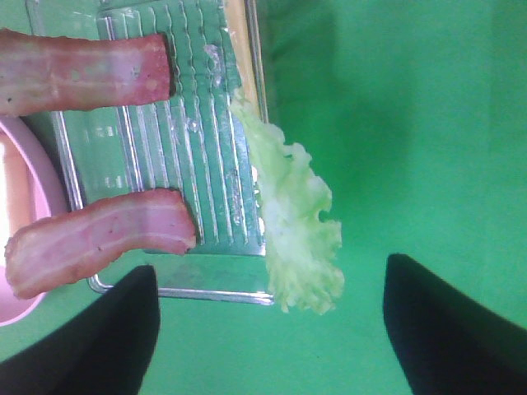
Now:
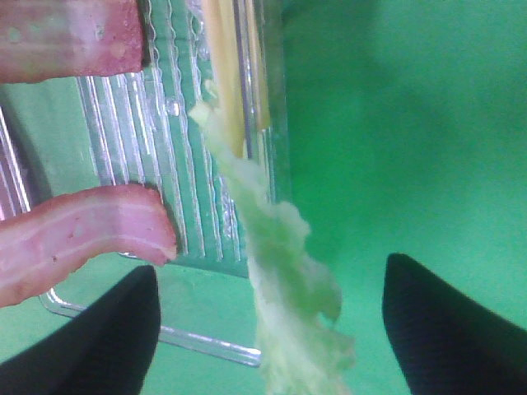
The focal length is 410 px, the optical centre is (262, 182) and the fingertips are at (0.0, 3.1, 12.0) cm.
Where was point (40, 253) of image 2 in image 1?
[90, 243]
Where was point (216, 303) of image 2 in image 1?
[232, 272]
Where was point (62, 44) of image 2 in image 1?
[107, 83]
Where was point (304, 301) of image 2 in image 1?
[309, 208]
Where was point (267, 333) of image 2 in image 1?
[280, 264]
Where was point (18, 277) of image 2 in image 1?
[74, 261]
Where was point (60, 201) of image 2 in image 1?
[103, 202]
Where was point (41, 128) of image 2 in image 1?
[83, 151]
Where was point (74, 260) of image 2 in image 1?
[113, 251]
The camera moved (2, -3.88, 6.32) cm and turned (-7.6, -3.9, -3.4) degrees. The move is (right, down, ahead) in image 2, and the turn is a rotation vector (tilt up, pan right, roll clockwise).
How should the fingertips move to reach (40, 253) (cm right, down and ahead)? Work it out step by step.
Same point in image 1: (90, 243)
Lens distortion: small
Without the rotation = (90, 243) rotated by (7.6, 3.9, 3.4) degrees = (122, 178)
Disparity in x = 122 - 40 = 82 px
Pixels from centre = 122 - 262 = -140 px
Depth = (focal length × move right - pixels from centre × move ahead) / disparity = (410 × 2 - (-140) × 6.32) / 82 = (820 - (-884.8)) / 82 = 1704.8 / 82 = 20.8 cm
Right of the camera = (x - centre x) × depth / focal length = (40 - 262) × 20.8 / 410 = -11.3 cm
Down from the camera = (y - centre y) × depth / focal length = (253 - 182) × 20.8 / 410 = 3.6 cm
From the fingertips = (right, down, depth) - fingertips = (-11.3, 3.6, 20.8) - (0.0, 3.1, 12.0) = (-11.3, 0.5, 8.8) cm
Between the fingers? no
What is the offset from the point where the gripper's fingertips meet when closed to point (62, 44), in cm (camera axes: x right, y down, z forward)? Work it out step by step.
Same point in image 1: (107, 83)
Lens distortion: small
Without the rotation = (107, 83) rotated by (7.6, 3.9, 3.4) degrees = (140, 18)
Disparity in x = 140 - 62 = 78 px
Pixels from centre = 140 - 262 = -122 px
Depth = (focal length × move right - pixels from centre × move ahead) / disparity = (410 × 2 - (-122) × 6.32) / 78 = (820 - (-771.04)) / 78 = 1591.04 / 78 = 20.4 cm
Right of the camera ≈ -9.8 cm
Down from the camera ≈ -6.7 cm
From the fingertips = (right, down, depth) - fingertips = (-9.8, -6.7, 20.4) - (0.0, 3.1, 12.0) = (-9.8, -9.8, 8.4) cm
Between the fingers? no
